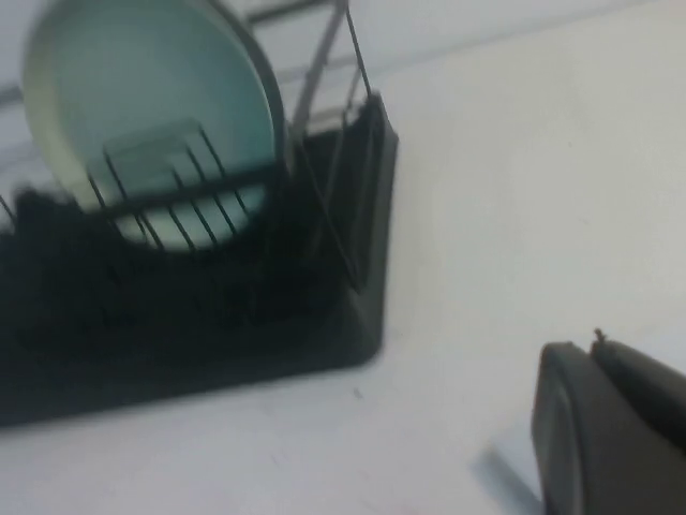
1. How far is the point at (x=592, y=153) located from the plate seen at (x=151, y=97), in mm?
About 324 mm.
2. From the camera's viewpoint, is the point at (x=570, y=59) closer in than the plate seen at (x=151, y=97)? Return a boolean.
False
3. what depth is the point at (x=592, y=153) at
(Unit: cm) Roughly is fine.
About 48 cm.
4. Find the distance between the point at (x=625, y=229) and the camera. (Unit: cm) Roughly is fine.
About 40 cm.
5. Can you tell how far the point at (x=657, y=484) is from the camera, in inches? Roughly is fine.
About 3 in.
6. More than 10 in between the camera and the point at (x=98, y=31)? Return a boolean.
True
